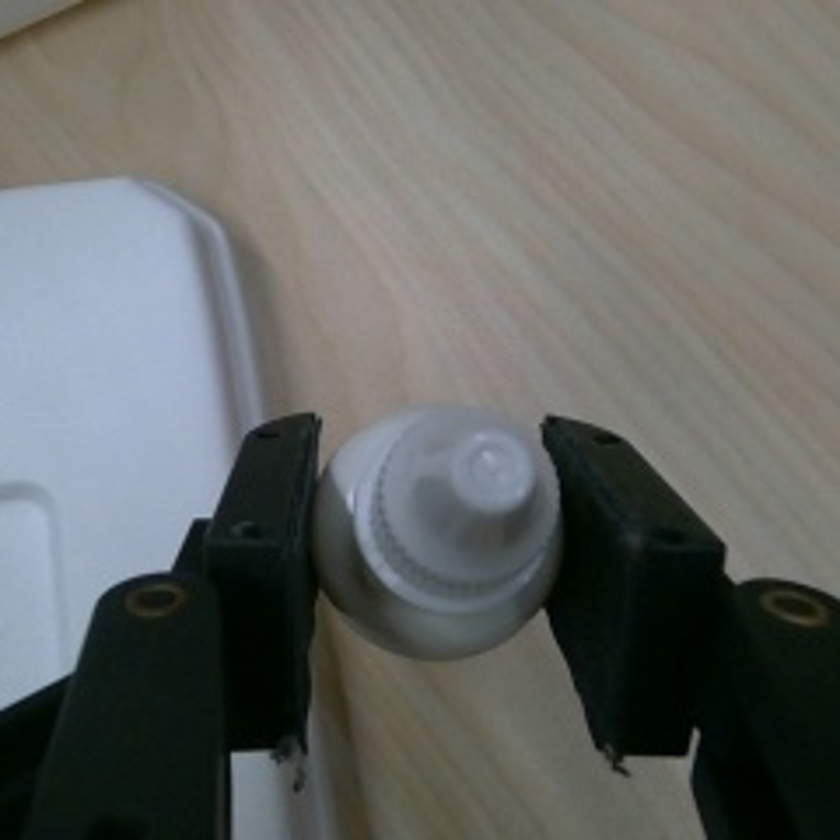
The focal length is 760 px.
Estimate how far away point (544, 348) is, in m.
0.173
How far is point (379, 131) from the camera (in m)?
0.188
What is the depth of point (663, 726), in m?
0.075
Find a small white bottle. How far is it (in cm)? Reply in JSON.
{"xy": [439, 488], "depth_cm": 7.5}
